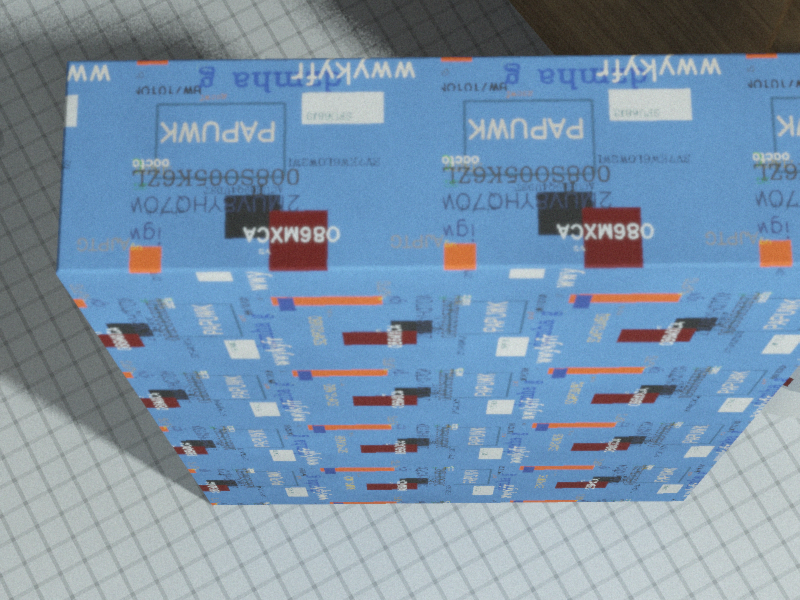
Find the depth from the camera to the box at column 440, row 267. around 15.3 inches
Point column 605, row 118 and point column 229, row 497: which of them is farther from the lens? point column 229, row 497
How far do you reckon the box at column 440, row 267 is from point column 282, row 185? around 1.6 inches
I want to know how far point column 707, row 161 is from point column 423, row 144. around 2.5 inches
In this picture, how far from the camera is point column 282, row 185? around 15.5 inches
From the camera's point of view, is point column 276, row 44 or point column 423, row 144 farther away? point column 276, row 44
